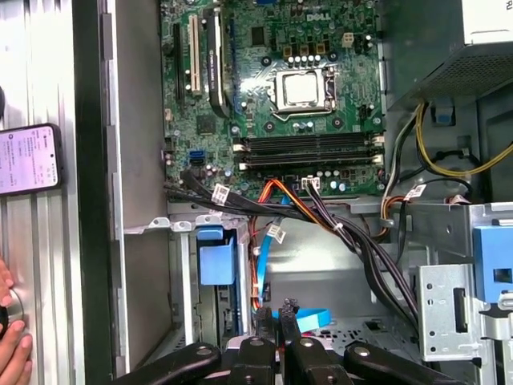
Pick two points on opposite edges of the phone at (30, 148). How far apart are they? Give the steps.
Real size ≈ 7.8 cm
Edge pixels: (29, 126), (32, 191)
Size in pixels = √((32 − 29)² + (191 − 126)²) = 65 px
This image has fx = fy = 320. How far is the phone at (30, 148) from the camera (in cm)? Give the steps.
Depth = focal length × real size / size in pixels = 320 × 7.8 / 65 = 38.4 cm
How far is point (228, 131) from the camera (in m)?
0.358
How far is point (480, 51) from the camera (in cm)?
21.8
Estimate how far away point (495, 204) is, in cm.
19.4
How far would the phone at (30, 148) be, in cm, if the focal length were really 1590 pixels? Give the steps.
Depth = focal length × real size / size in pixels = 1590 × 7.8 / 65 = 190.8 cm
